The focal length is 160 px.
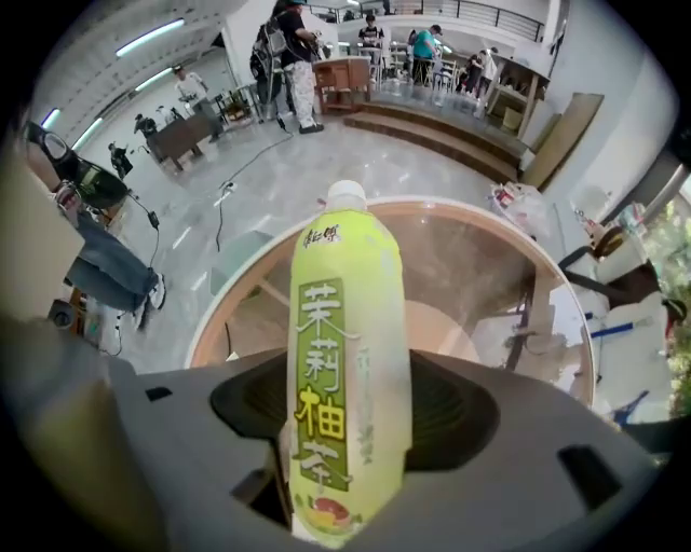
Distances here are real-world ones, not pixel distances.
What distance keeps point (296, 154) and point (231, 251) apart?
122.4 cm

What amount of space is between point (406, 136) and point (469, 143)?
0.600 m

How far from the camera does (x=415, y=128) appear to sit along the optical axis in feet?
3.872

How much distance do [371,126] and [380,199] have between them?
1751 mm

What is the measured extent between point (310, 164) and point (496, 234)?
1282mm

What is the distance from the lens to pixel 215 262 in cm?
39.3

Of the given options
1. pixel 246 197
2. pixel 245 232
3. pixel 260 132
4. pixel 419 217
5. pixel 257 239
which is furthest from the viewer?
pixel 260 132

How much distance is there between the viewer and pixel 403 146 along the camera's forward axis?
1.180m

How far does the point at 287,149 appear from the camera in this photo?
4.157 feet

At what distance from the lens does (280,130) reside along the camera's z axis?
158.8cm

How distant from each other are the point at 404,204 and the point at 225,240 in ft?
3.281

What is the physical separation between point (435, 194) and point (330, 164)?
762 millimetres

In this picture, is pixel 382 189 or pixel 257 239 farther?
pixel 382 189

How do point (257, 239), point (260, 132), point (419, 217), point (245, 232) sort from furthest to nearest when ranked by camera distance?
point (260, 132) → point (245, 232) → point (257, 239) → point (419, 217)

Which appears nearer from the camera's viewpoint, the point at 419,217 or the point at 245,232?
the point at 419,217

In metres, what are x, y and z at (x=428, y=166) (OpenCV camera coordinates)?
(0.572, -0.788, 1.022)

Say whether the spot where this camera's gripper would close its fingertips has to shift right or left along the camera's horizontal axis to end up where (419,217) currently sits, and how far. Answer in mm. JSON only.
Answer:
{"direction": "right", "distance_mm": 113}

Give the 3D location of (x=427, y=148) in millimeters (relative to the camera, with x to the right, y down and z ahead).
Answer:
(673, -1104, 1163)

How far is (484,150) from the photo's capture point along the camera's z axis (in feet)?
3.374

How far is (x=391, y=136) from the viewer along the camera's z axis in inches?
50.33

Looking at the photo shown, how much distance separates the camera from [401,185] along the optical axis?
916 millimetres

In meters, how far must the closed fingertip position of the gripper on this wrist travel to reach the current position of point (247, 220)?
1.036

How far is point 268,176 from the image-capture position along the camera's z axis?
106.4 centimetres

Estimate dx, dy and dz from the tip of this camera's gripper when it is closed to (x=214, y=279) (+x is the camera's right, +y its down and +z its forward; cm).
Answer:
(-37.8, -3.1, 27.2)

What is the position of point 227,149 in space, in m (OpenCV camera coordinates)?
(-1.693, -1.682, 1.580)

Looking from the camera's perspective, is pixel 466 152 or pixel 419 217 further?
pixel 466 152
